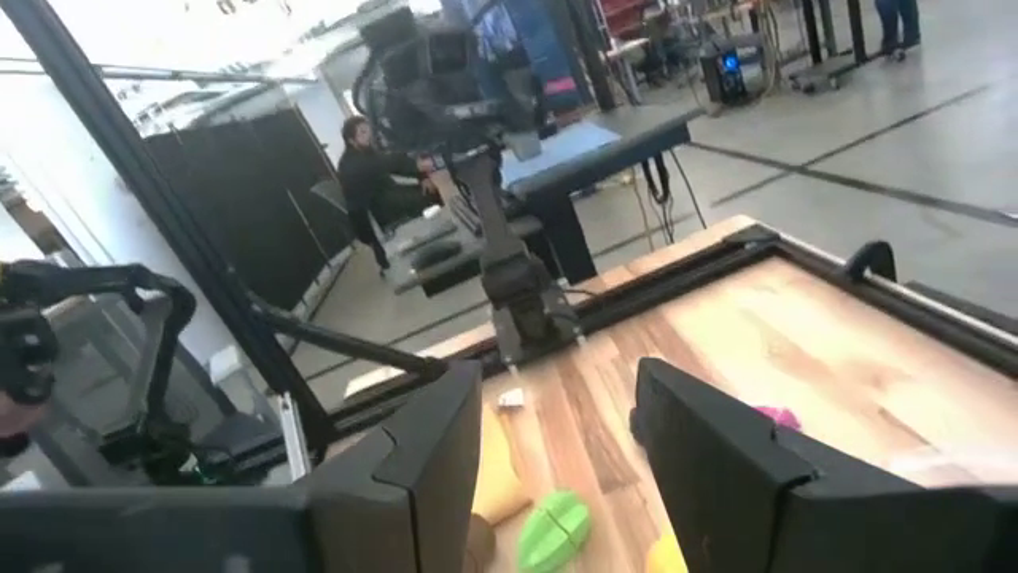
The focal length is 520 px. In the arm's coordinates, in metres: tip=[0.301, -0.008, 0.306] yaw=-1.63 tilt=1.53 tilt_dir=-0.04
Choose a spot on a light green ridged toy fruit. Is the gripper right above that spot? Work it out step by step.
Light green ridged toy fruit: pixel (557, 527)
Going straight down, the gripper lands: below the image
Gap right in the image ≈ -0.075 m
Gap up in the image ≈ 0.234 m
Image right, in the arm's axes = (cos(yaw), sin(yaw)) = (cos(-1.63), sin(-1.63)) = (-0.059, -0.998)
Image up, in the arm's axes = (-sin(yaw), cos(yaw)) = (0.998, -0.059)
Move = gap right × image right + gap up × image up = -0.075 × (-0.059, -0.998) + 0.234 × (0.998, -0.059) = (0.238, 0.061) m
Target = tip + move = (0.301, -0.008) + (0.238, 0.061) = (0.539, 0.053) m
Distance to move = √(0.238² + 0.061²) = 0.246 m
Lined up (within 0.02 m)? 0.246 ≥ 0.02, so no
